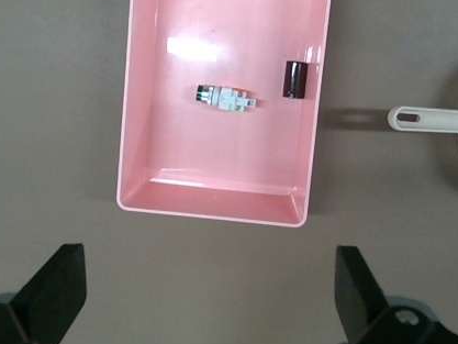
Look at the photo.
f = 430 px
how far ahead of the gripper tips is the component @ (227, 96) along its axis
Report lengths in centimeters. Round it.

Around 43 cm forward.

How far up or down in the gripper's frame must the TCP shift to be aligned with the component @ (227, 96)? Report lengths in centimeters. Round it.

The gripper should go 4 cm up.

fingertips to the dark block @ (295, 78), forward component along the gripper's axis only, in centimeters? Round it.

Around 43 cm forward.

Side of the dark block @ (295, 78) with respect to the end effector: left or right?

Right, that's it.

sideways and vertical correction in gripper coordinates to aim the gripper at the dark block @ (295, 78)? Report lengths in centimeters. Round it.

You'd move 9 cm right and 7 cm up.

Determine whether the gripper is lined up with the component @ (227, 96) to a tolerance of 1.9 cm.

No

